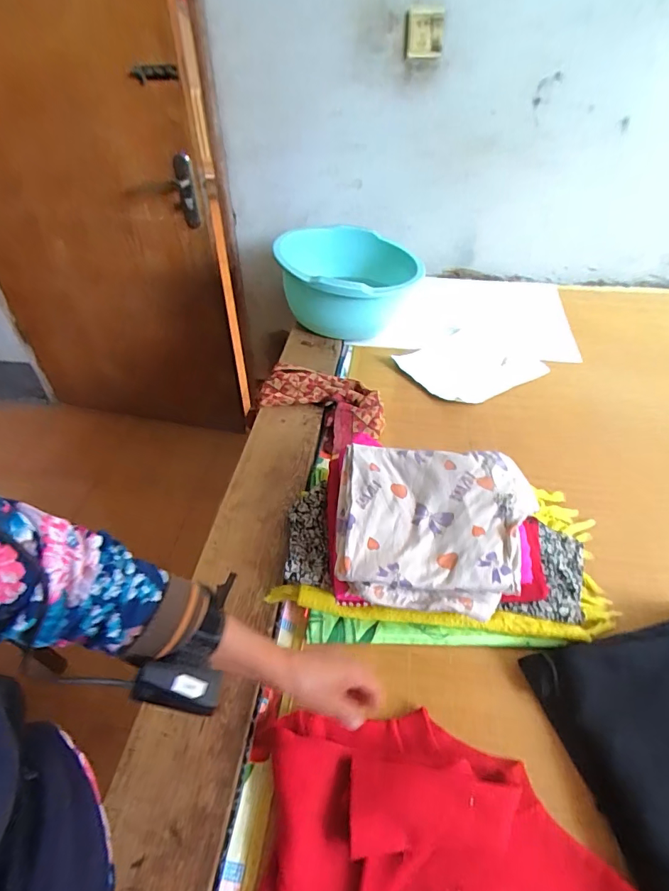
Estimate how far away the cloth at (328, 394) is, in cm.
98.3
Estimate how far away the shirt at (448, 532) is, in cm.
63.1
